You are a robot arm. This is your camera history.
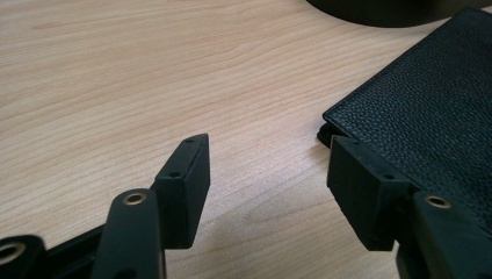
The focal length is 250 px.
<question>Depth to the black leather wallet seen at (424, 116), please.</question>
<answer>13.8 cm, roughly.</answer>
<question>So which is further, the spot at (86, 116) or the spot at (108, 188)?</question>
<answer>It would be the spot at (86, 116).</answer>
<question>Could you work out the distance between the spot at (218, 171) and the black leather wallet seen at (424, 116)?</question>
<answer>approx 11.8 cm</answer>
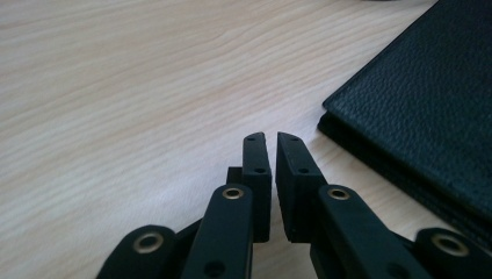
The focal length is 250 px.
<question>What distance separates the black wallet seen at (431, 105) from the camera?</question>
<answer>It's 12.2 cm away.</answer>
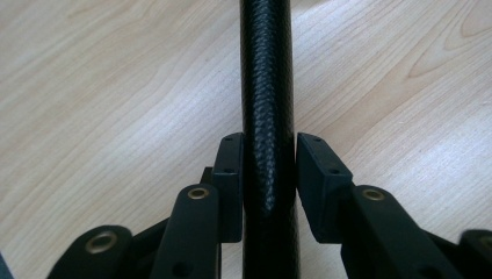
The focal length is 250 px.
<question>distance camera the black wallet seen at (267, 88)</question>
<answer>Around 10.1 cm.</answer>
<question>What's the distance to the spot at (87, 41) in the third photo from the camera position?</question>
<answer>I'd estimate 21.3 cm.</answer>
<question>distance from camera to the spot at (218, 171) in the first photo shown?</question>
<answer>Close to 13.5 cm.</answer>
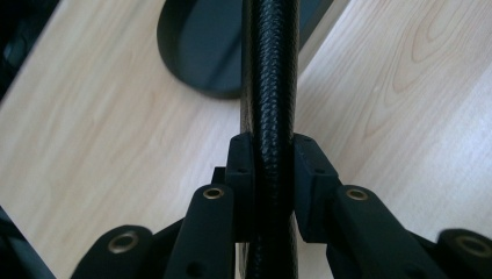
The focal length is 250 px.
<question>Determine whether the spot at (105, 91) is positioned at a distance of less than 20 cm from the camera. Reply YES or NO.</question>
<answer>NO</answer>
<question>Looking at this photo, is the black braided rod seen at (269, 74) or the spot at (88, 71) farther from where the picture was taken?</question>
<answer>The spot at (88, 71).</answer>
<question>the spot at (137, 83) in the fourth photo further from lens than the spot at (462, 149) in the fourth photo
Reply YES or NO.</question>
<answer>YES</answer>
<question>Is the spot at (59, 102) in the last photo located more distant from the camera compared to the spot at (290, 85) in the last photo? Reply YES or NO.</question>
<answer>YES</answer>
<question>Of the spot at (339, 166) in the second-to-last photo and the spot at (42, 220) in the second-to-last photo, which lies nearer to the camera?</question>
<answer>The nearer one is the spot at (339, 166) in the second-to-last photo.</answer>
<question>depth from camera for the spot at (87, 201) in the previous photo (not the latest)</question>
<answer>It's 19.3 cm away.</answer>
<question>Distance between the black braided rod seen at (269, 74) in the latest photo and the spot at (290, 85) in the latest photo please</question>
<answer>Just about 0.9 cm.</answer>
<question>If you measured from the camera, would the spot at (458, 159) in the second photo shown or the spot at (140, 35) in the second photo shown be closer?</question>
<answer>The spot at (458, 159) in the second photo shown, by the look of it.</answer>
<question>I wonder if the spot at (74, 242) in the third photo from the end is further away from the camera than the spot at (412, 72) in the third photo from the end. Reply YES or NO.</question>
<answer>NO</answer>
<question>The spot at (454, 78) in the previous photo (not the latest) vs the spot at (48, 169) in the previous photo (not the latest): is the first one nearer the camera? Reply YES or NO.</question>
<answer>YES</answer>
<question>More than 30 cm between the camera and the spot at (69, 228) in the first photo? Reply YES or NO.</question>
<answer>NO</answer>
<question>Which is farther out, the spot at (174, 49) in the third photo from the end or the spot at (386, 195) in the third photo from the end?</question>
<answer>Farther: the spot at (174, 49) in the third photo from the end</answer>
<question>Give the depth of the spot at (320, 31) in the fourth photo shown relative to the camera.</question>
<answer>Roughly 24.3 cm from the viewpoint.</answer>
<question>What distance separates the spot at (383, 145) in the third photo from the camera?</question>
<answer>About 17.1 cm from the camera.</answer>
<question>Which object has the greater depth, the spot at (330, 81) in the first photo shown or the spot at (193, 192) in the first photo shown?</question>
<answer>Looks like the spot at (330, 81) in the first photo shown.</answer>
